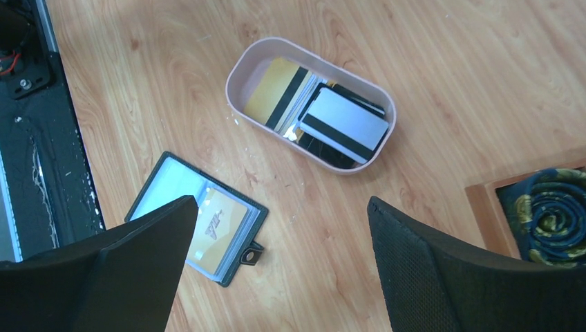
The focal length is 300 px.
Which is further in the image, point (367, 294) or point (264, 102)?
point (264, 102)

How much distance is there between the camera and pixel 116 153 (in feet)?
1.306

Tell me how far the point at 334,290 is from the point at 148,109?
1.084ft

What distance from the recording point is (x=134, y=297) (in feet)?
0.305

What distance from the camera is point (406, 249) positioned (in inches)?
3.83

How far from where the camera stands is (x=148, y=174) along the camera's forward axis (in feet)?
1.266

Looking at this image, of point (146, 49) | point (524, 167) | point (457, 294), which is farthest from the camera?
point (146, 49)

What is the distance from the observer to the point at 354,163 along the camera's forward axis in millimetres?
333

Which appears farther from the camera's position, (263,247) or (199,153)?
(199,153)

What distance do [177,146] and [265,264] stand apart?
0.614 ft

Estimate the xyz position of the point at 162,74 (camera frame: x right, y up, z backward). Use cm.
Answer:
(-17.6, 12.4, -40.7)

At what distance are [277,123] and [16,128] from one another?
0.385 m

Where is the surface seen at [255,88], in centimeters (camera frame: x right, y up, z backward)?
(-4.5, 9.7, -38.0)

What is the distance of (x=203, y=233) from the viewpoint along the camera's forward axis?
1.136ft

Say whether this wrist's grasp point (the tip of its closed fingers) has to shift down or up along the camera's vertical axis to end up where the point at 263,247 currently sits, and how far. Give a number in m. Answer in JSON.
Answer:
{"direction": "down", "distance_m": 0.077}

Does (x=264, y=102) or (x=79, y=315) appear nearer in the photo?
(x=79, y=315)

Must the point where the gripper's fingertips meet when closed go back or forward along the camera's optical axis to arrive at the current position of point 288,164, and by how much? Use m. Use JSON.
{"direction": "forward", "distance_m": 0.211}

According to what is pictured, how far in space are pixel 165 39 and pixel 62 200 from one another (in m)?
0.261

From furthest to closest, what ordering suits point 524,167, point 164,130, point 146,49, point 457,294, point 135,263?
point 146,49, point 164,130, point 524,167, point 135,263, point 457,294

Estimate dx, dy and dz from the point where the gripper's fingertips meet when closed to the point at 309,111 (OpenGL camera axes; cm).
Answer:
(2.8, 8.0, -19.5)

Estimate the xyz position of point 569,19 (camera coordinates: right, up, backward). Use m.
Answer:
(0.317, 0.164, -0.337)

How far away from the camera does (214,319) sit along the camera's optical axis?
1.123 ft

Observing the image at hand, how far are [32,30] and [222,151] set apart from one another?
1.165 ft

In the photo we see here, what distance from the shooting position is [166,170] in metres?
0.372

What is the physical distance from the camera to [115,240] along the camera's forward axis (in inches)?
3.49

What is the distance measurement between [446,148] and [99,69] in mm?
477

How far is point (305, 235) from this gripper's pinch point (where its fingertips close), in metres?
0.205
